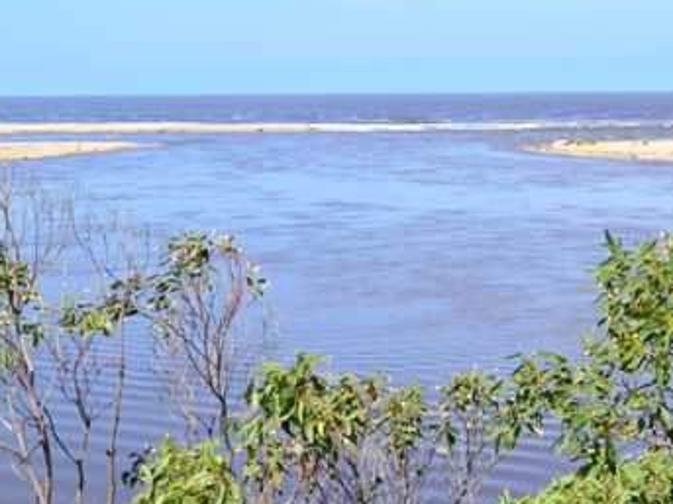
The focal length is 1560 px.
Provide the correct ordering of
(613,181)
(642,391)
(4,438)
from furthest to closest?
(613,181)
(4,438)
(642,391)

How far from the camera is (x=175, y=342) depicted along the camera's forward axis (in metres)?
10.3

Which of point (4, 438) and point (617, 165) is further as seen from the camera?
point (617, 165)

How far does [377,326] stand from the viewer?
2895 centimetres

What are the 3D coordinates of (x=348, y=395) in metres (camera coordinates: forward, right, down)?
(9.07, 0.07, 0.83)

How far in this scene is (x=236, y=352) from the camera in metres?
11.6

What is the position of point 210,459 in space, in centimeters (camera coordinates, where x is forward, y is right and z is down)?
(825, -66, 110)

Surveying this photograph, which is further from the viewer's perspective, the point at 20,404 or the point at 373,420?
the point at 20,404

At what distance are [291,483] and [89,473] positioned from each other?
785 cm

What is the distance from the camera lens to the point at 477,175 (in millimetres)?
66811

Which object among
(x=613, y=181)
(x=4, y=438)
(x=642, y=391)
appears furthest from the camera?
(x=613, y=181)

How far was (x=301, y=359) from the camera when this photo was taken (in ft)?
29.1

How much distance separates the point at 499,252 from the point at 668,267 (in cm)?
3130

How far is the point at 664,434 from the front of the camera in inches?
353

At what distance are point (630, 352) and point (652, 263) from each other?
1.68ft

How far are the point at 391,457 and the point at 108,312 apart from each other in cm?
203

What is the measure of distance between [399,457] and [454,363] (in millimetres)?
16132

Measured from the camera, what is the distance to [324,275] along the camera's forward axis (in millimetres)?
35098

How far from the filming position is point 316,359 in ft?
29.3

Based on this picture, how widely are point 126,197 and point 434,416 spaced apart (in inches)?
1717

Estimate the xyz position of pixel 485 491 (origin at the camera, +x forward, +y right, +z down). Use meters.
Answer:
(18.18, 1.75, 2.81)

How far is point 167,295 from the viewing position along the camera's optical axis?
33.8 feet

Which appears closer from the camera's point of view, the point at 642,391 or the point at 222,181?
the point at 642,391
